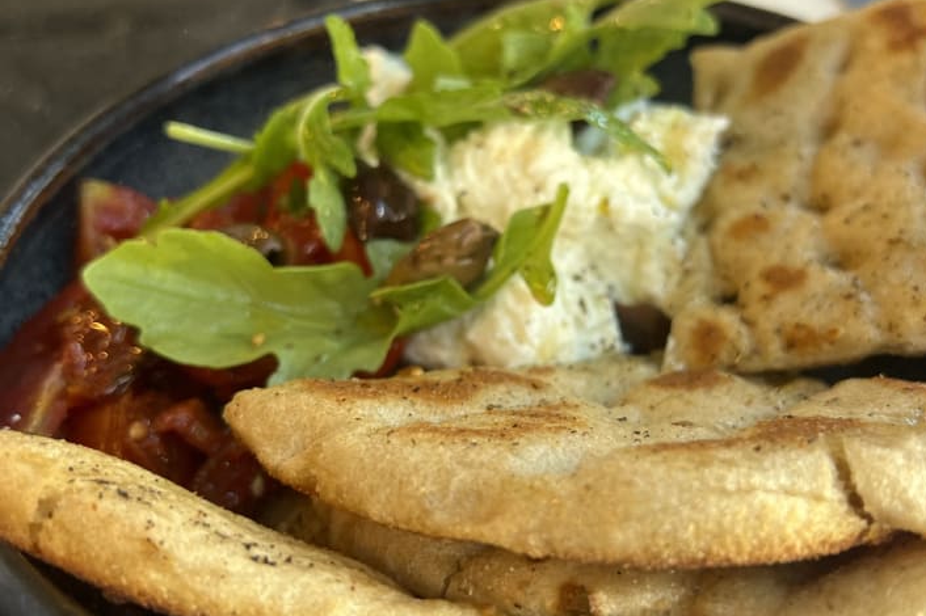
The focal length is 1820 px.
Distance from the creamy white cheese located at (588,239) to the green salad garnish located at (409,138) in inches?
1.6 inches
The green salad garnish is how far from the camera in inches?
14.5 inches
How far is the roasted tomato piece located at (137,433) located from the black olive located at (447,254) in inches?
2.7 inches
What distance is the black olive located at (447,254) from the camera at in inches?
13.8 inches
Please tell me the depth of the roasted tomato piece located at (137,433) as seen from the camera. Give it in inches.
13.2 inches
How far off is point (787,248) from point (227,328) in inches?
4.2 inches
